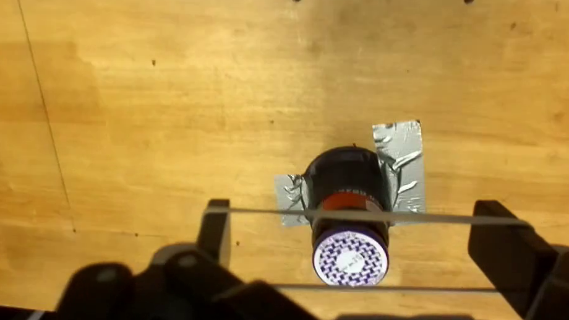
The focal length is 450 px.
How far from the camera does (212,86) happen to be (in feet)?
1.595

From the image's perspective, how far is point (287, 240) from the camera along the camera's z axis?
56.6 cm

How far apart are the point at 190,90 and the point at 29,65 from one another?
0.191 meters

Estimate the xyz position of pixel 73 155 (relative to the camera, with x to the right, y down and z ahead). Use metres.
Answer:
(-0.260, -0.006, 0.549)

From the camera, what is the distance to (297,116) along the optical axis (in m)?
0.489

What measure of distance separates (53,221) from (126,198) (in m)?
0.123

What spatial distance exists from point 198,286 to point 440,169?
1.436 ft

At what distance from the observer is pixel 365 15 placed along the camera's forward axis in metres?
0.435

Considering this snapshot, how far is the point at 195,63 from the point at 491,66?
11.64 inches

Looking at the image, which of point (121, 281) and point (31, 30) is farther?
point (31, 30)

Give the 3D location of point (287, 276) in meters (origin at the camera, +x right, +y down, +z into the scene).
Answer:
(0.003, 0.150, 0.590)

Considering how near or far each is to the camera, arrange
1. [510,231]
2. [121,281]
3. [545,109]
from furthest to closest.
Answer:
1. [545,109]
2. [510,231]
3. [121,281]

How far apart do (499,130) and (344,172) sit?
0.532 feet

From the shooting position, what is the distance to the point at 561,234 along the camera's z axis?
20.19 inches

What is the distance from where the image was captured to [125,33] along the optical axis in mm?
472

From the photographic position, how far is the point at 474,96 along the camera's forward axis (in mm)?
457

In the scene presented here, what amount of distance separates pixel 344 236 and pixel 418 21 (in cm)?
21.5

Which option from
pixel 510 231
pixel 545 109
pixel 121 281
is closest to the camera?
pixel 121 281

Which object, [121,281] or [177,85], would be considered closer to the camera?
[121,281]

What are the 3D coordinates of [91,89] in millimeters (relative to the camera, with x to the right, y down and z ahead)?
(-220, -80, 507)

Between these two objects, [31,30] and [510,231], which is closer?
[510,231]

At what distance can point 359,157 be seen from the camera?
0.488 metres

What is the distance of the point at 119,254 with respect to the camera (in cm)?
60.8
